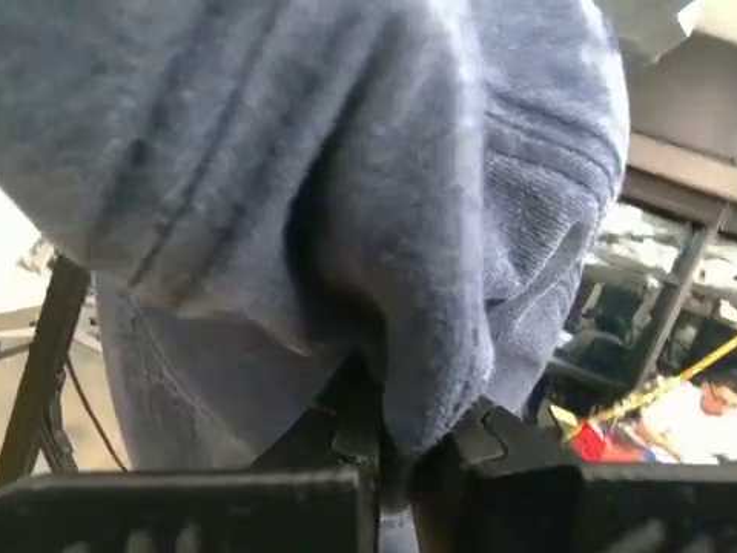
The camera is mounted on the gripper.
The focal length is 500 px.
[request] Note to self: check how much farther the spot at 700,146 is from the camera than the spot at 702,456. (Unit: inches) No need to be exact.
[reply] ~52 inches.
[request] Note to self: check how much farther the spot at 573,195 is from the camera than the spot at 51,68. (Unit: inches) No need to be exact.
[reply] ~1 inch.
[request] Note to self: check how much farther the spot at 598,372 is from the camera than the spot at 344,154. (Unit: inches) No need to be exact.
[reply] ~141 inches.
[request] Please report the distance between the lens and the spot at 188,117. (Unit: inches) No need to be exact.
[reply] ~3 inches.
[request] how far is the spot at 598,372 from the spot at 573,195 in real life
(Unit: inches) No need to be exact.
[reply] ~156 inches.
